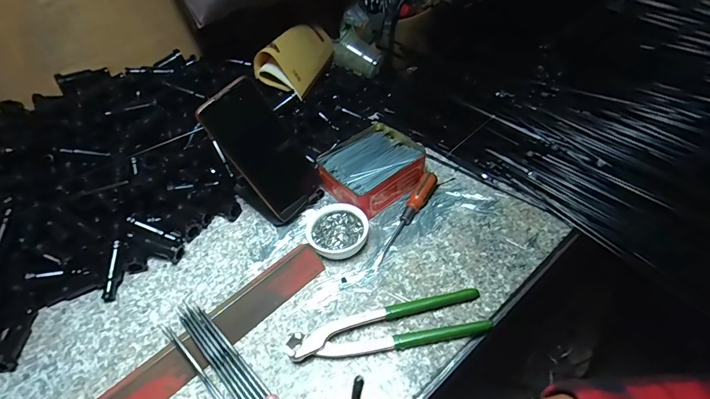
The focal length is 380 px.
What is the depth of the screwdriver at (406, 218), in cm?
46.8
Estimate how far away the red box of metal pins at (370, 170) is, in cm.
51.4
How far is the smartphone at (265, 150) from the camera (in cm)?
45.2
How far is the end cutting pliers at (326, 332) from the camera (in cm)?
37.7
